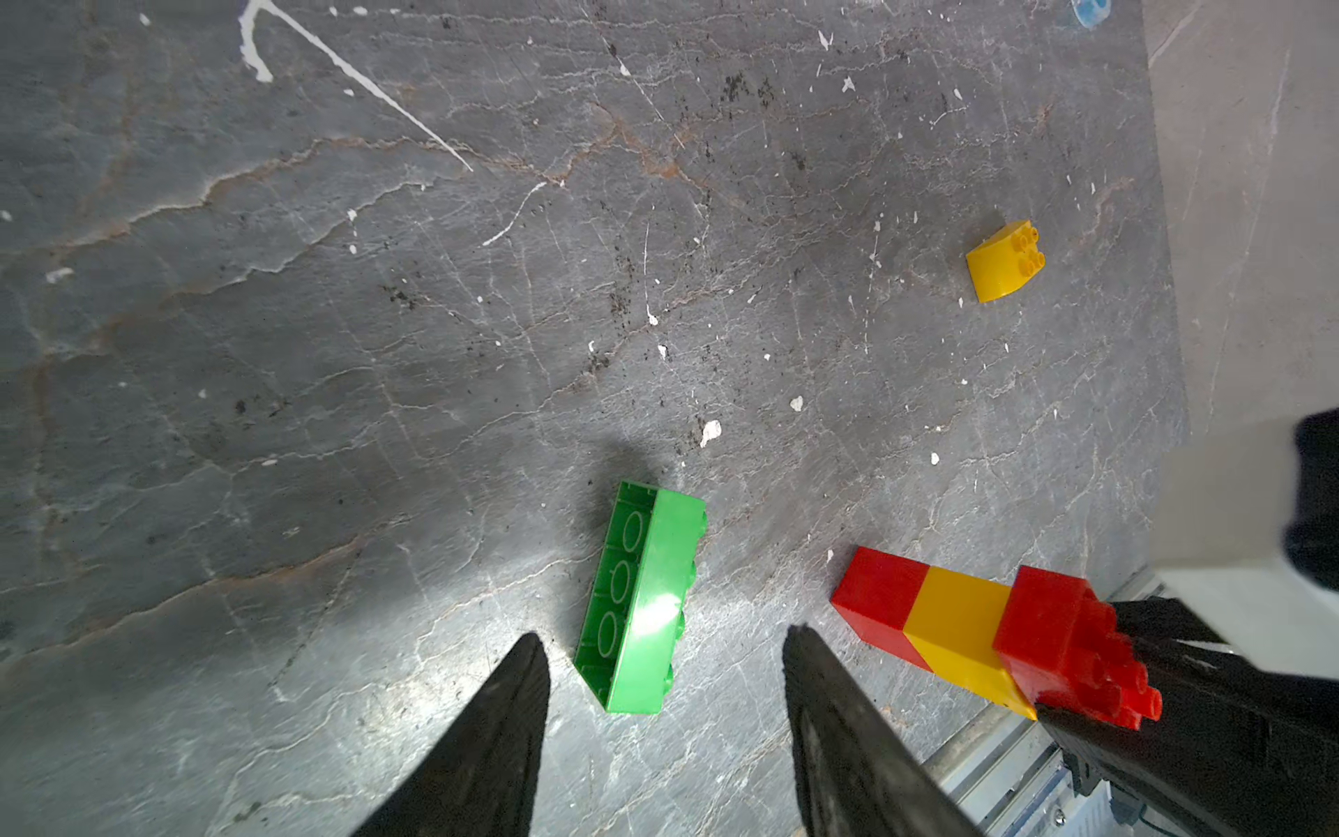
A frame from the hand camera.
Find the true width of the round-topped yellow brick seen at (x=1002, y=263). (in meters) 0.050 m.
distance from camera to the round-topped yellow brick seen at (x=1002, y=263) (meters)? 0.291 m.
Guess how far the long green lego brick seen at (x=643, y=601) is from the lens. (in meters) 0.144 m.
